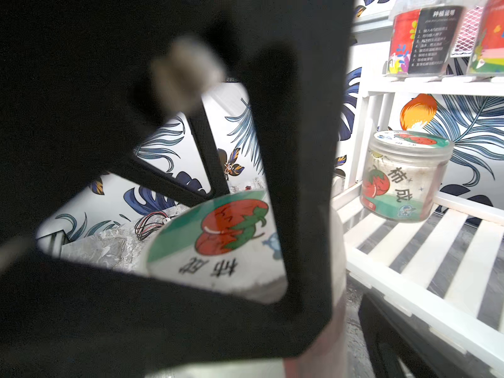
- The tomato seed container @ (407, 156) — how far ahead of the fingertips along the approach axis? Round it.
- About 16 centimeters along the axis.
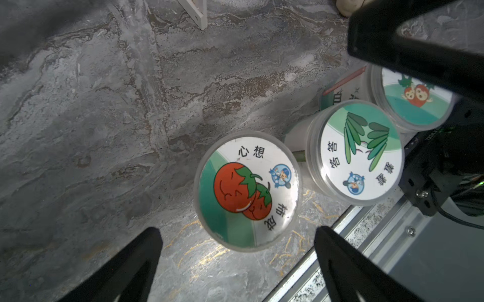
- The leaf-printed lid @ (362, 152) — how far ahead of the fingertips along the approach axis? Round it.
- About 6 centimeters along the axis.
